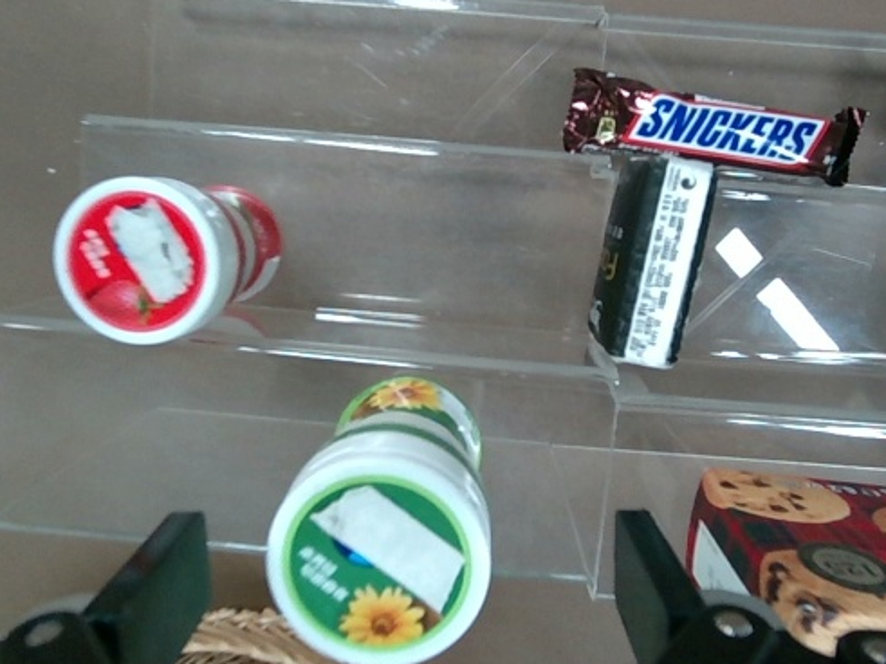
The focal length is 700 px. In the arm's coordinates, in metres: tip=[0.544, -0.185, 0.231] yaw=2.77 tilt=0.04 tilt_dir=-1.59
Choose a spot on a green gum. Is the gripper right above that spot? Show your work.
Green gum: at (379, 549)
Going straight down, the gripper lands at: (416, 504)
Offset right in the picture ≈ -0.009 m
Offset up in the picture ≈ -0.010 m
Picture right, in the arm's axes = (cos(yaw), sin(yaw)) = (cos(2.77), sin(2.77)) = (-0.932, 0.363)
Picture up, in the arm's axes = (-sin(yaw), cos(yaw)) = (-0.363, -0.932)
Move = offset right × picture right + offset up × picture up = -0.009 × (-0.932, 0.363) + (-0.010) × (-0.363, -0.932) = (0.012, 0.006) m
New position = tip + move = (0.544, -0.185) + (0.012, 0.006) = (0.556, -0.179) m
Length of the move = √(0.012² + 0.006²) = 0.013 m
Lined up (within 0.02 m)? 0.013 < 0.02, so yes
